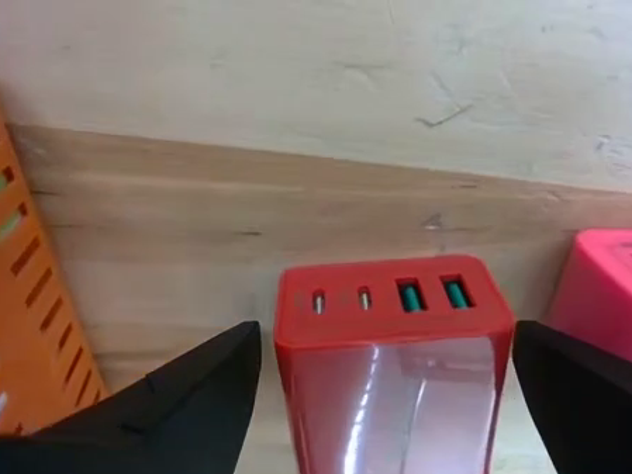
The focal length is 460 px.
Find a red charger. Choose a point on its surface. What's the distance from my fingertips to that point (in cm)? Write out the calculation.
Where the fingertips would meet: pixel (391, 337), depth ≈ 11.0 cm
Red charger: pixel (394, 380), depth ≈ 8.2 cm
Forward = object depth - fingertip depth = 8.2 - 11.0 = -2.8 cm
Right of the fingertips ≈ -0.2 cm
Down from the fingertips ≈ 0.3 cm
Distance = sqrt(forward^2 + right^2 + down^2) = sqrt((-2.8)^2 + (-0.2)^2 + 0.3^2) = 2.8 cm
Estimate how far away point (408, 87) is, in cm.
7.6
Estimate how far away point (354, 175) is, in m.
0.084
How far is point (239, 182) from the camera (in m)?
0.083
